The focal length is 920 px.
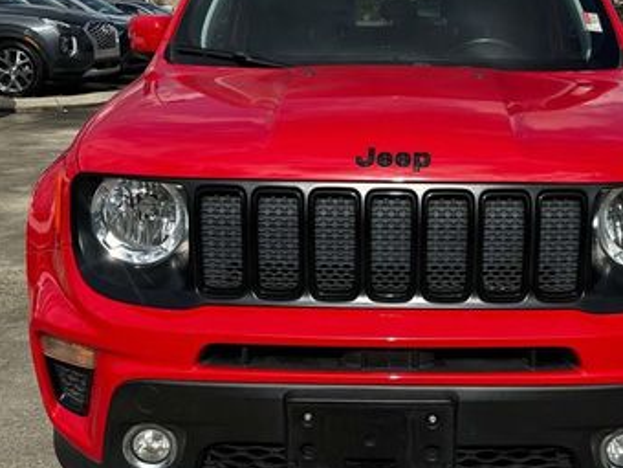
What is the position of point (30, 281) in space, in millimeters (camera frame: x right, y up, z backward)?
(-734, -124, -2511)

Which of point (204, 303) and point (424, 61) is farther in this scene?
point (424, 61)

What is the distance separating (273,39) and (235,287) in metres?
1.31

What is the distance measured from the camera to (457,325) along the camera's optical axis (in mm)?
2108

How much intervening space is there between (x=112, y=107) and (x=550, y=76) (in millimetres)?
1354

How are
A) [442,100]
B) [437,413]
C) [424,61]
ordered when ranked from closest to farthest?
[437,413] → [442,100] → [424,61]

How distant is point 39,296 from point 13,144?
7764mm

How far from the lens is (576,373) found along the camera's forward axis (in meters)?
2.07

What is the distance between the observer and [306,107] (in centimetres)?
241

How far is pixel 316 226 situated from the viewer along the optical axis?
2.17m

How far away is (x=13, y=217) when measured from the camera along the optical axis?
21.3 ft

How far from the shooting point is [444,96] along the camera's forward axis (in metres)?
2.50

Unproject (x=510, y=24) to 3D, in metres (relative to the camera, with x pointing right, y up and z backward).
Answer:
(0.72, 0.75, -3.25)

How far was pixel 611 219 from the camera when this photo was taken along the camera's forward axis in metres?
2.18

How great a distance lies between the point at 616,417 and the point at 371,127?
896 mm

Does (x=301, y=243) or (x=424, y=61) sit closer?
(x=301, y=243)

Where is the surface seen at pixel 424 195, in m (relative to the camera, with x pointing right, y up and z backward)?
(0.26, 0.09, -2.13)

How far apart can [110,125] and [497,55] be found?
1.35m

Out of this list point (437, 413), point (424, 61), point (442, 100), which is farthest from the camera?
point (424, 61)

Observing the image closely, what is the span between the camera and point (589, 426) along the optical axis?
2084mm

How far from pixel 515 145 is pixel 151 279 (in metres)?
0.94

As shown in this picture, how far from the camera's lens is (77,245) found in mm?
2329

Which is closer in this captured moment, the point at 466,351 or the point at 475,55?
the point at 466,351
